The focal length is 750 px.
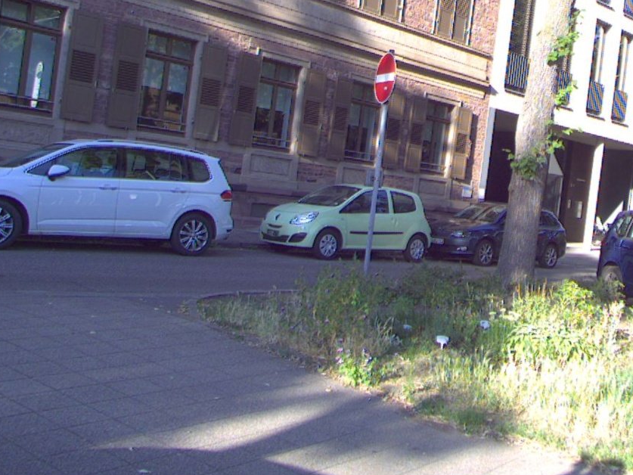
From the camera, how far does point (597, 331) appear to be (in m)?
7.92

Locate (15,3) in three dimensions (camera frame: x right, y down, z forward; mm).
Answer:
(-5405, -4155, 14498)

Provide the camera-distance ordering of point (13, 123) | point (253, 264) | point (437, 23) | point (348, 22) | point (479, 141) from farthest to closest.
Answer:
point (479, 141)
point (437, 23)
point (348, 22)
point (13, 123)
point (253, 264)

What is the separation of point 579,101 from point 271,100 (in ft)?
38.9

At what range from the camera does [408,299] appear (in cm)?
853

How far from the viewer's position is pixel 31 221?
433 inches

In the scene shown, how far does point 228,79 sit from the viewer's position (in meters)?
16.8

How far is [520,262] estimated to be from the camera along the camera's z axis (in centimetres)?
992

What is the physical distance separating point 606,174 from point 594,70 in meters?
4.59

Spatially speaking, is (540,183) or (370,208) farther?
(370,208)

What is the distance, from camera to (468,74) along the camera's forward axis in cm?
2114

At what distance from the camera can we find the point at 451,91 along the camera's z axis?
820 inches

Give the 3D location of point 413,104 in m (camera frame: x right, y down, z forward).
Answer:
(2.64, -3.49, 20.04)

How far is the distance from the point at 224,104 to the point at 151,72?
1.63m

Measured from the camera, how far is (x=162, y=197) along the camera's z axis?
1197 cm

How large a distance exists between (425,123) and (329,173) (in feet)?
11.2

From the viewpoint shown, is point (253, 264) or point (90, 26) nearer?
point (253, 264)

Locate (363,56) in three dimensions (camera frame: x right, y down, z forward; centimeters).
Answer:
(120, -443, 1879)

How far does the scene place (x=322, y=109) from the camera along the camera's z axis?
18.2m

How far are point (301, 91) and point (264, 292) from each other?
9.02 metres

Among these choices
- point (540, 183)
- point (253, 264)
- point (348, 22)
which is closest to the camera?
point (540, 183)

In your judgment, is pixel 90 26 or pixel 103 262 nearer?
pixel 103 262

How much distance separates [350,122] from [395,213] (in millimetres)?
5287
